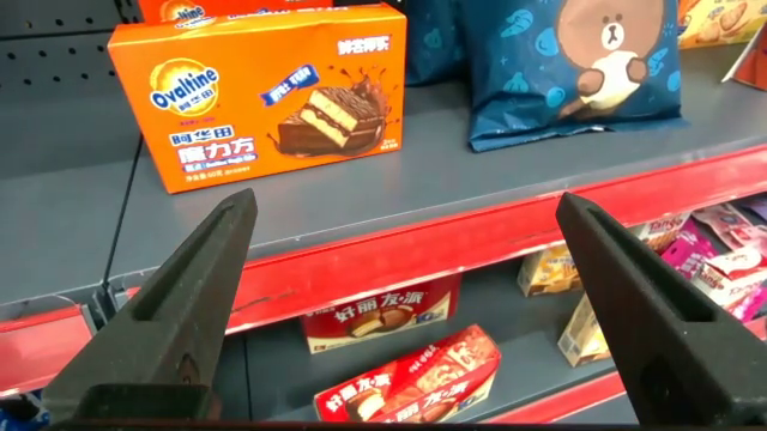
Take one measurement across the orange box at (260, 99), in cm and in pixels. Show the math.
Real size ≈ 17.9 cm
Edges: (132, 110), (404, 87)
Apparent size = √((404 - 132)² + (110 - 87)²) = 273 px
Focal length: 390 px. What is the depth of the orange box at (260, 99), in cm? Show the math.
Depth = focal length · real size / apparent size = 390 · 17.9 / 273 = 25.6 cm
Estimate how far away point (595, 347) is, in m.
0.588
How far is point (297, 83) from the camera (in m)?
0.261
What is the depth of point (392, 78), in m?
0.288
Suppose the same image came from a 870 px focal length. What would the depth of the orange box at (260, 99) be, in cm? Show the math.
Depth = focal length · real size / apparent size = 870 · 17.9 / 273 = 57.0 cm
